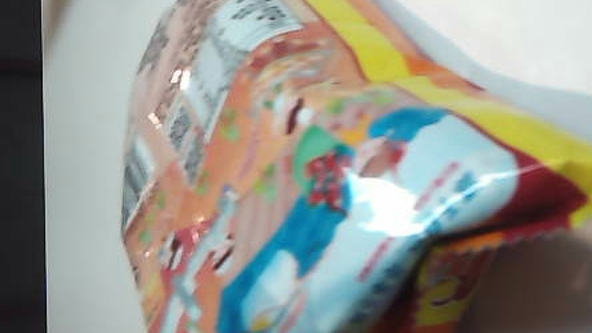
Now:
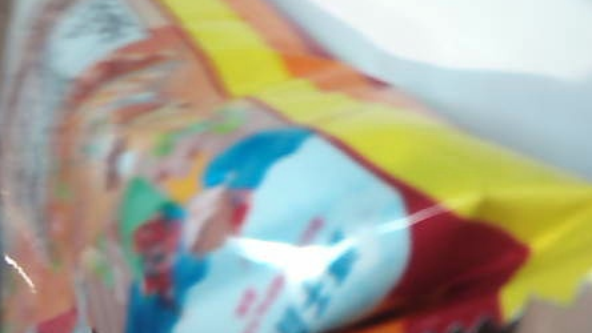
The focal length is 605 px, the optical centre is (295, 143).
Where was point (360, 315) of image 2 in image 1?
moved
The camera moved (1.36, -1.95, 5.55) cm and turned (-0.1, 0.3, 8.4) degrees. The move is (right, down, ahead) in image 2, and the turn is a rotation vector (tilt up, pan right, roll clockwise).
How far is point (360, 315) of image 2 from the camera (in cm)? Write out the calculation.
Match in image 1: it moved, so can't triangulate
Depth by eye ≈ 7.1 cm
